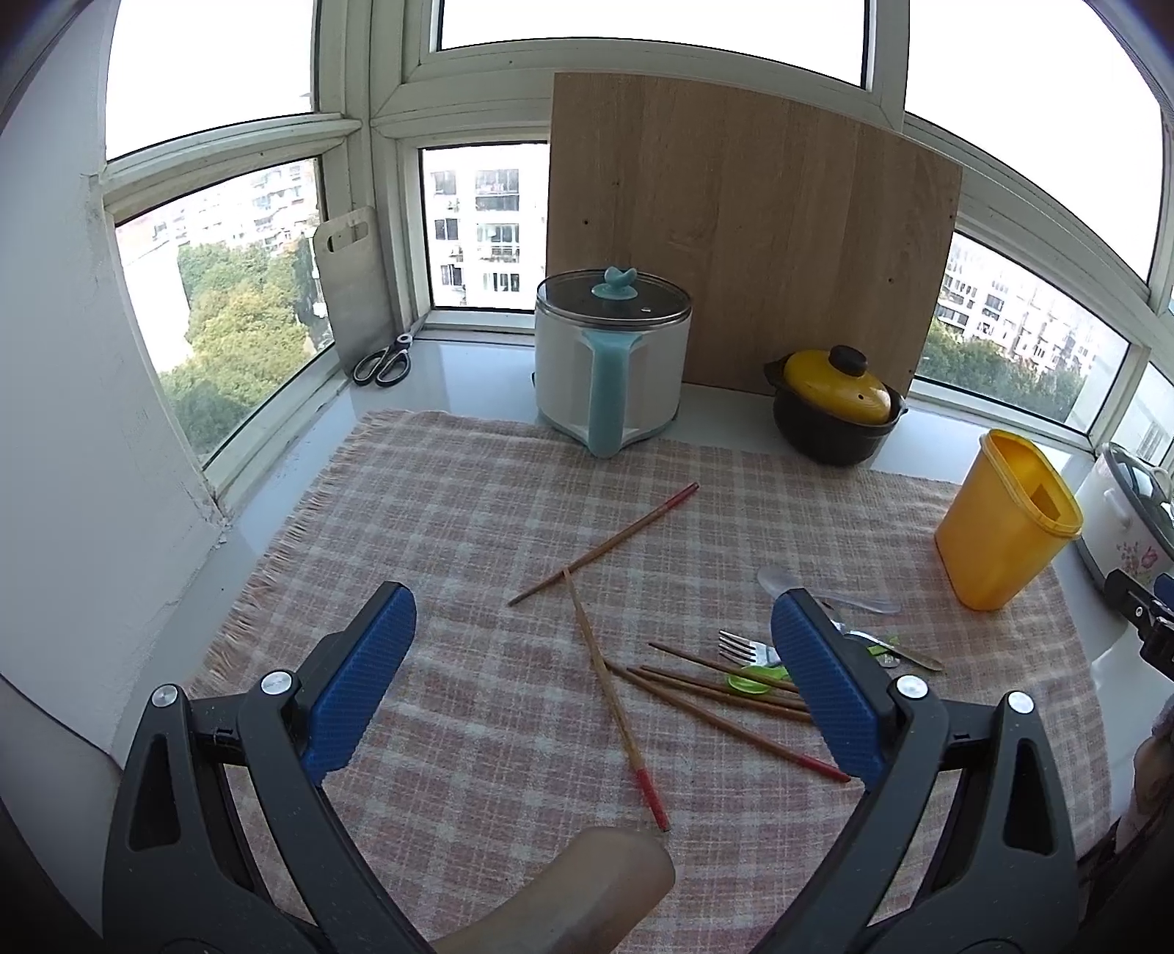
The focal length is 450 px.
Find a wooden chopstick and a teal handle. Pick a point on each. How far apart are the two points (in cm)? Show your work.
Wooden chopstick: at (715, 720), depth ≈ 27.1 cm
Teal handle: at (609, 346), depth ≈ 39.0 cm
Gap across the image ≈ 29.1 cm
Depth gap = 39.0 - 27.1 = 11.9 cm
Distance = √(gap across the image² + depth gap²) = √(29.1² + 11.9²) = 31.4 cm
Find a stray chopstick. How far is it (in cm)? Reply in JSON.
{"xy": [580, 614], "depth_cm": 33.3}
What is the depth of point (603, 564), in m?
0.377
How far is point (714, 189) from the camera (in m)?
0.458
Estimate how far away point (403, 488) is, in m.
0.433
